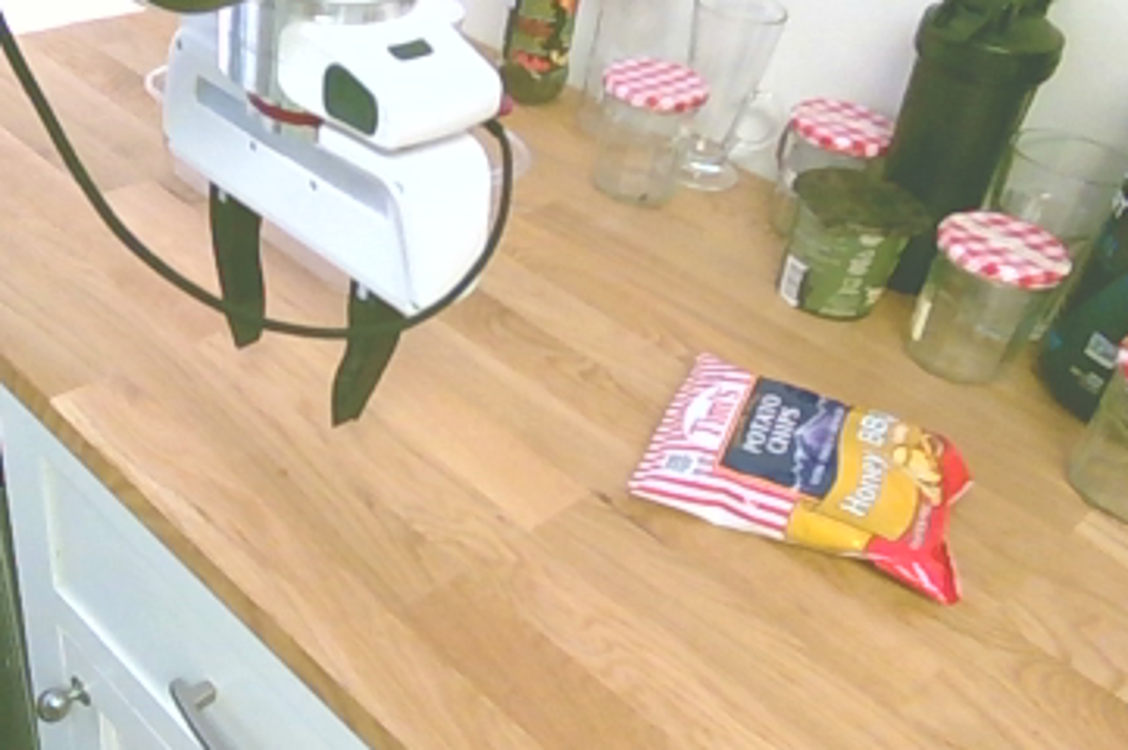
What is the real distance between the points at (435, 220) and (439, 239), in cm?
0.9
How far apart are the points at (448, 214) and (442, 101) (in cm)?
4.7
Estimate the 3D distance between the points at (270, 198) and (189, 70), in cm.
7.8
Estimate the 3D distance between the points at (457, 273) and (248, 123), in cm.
13.4
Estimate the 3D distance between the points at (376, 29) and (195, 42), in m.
0.122
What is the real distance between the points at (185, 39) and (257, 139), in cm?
6.5
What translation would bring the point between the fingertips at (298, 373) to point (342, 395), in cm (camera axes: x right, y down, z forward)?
2.6, 1.2, -4.3
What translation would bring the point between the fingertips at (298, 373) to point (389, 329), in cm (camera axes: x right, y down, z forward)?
4.9, -2.0, -6.2
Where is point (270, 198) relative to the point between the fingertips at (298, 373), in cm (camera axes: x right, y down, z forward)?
-0.8, -8.2, -7.0
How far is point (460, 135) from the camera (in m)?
0.518
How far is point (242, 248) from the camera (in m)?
0.634
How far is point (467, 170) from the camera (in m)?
0.513
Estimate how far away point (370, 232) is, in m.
0.538
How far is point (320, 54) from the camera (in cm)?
49.4
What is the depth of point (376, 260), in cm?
54.1
